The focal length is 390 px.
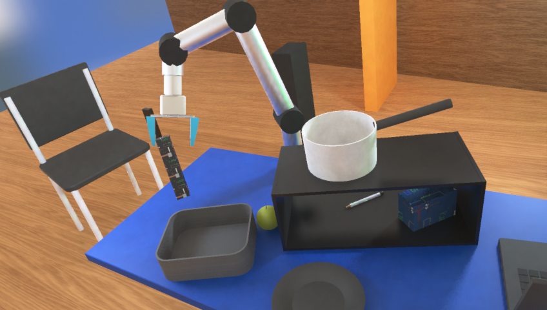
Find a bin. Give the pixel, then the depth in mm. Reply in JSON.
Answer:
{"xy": [208, 240], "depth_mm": 1043}

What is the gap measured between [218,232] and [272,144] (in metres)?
1.643

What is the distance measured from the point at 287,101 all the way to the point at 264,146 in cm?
155.6

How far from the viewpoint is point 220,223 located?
1084 mm

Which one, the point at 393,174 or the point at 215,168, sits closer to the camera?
the point at 393,174

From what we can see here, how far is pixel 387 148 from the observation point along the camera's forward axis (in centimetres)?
95.4

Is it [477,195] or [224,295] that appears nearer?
[477,195]

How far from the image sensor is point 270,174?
4.159ft

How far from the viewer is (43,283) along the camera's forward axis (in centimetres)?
189.3

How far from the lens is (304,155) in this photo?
0.995 metres

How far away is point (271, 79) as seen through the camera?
106.8 cm

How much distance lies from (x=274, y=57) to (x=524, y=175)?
140.6 cm

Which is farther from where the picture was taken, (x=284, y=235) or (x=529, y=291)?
(x=284, y=235)

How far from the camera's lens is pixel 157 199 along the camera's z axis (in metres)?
1.256

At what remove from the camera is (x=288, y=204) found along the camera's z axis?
1.041 metres

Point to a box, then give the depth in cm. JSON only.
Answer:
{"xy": [173, 166], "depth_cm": 109.9}

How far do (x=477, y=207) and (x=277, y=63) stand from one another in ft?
4.576

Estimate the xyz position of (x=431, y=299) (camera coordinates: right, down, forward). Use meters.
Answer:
(0.319, 0.291, 0.783)

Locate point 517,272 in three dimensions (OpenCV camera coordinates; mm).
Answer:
(496, 239, 787)

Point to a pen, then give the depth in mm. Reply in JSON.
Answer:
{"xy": [365, 199], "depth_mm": 1056}
